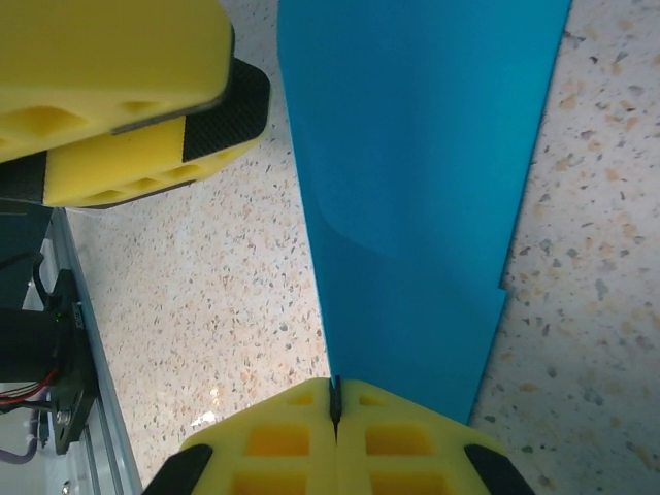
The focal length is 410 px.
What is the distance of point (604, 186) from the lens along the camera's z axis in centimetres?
9.0

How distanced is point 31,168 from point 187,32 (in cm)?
6.7

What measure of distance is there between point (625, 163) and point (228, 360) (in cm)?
16.3

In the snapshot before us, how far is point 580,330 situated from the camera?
8.8 cm

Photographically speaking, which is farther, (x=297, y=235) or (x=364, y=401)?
(x=297, y=235)

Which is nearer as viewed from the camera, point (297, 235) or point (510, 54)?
point (510, 54)

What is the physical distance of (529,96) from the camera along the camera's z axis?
0.10 meters

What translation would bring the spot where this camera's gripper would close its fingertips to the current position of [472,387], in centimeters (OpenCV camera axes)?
(3.4, 0.0, 0.8)

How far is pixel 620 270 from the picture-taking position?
0.09 meters

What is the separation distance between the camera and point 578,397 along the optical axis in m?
0.09

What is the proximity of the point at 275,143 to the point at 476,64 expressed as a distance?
103 millimetres

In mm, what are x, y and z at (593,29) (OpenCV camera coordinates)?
(64, -55, 98)

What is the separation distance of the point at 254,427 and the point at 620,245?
8.3 centimetres

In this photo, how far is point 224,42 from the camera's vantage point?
2.62 inches

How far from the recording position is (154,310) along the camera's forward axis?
256 mm

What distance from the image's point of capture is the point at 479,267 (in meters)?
0.10

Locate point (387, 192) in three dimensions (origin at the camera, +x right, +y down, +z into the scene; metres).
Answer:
(0.017, -0.018, 0.124)

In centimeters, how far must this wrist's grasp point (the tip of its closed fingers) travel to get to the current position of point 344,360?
2.4

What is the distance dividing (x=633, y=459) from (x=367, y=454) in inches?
2.18

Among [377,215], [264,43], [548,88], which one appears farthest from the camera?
[264,43]

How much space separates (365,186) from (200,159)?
0.05 meters

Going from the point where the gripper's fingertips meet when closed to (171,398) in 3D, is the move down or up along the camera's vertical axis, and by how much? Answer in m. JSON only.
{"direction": "down", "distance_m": 0.045}

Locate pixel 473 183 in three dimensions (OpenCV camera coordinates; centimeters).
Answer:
(3.9, -1.9, 11.0)

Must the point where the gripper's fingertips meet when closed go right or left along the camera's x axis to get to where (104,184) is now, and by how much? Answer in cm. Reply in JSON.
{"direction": "left", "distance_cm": 5.8}

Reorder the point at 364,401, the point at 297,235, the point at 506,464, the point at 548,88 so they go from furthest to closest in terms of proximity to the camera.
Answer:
the point at 297,235 > the point at 548,88 > the point at 364,401 > the point at 506,464

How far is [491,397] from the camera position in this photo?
0.323 feet

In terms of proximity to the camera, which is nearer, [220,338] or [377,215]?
[377,215]
